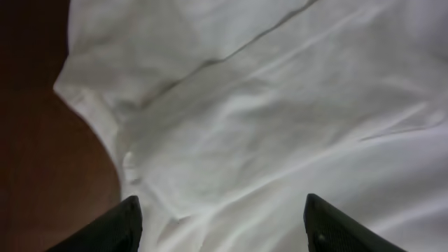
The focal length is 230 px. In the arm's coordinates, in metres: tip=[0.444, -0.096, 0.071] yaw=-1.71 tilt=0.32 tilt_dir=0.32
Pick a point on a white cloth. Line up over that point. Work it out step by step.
White cloth: at (239, 126)
Going straight down, the gripper lands at: (239, 154)
Error right in the picture ≈ 0.000 m
Error up in the picture ≈ 0.021 m
Picture right, in the arm's axes = (cos(yaw), sin(yaw)) = (cos(-1.71), sin(-1.71)) = (-0.139, -0.990)
Picture up, in the arm's axes = (-sin(yaw), cos(yaw)) = (0.990, -0.139)
Move = error right × picture right + error up × picture up = 0.000 × (-0.139, -0.990) + 0.021 × (0.990, -0.139) = (0.021, -0.003) m
Goal = tip + move = (0.444, -0.096) + (0.021, -0.003) = (0.465, -0.099) m
Distance to move = √(0.021² + (-0.003)²) = 0.021 m
Already lined up (within 0.02 m)? 0.021 ≥ 0.02, so no
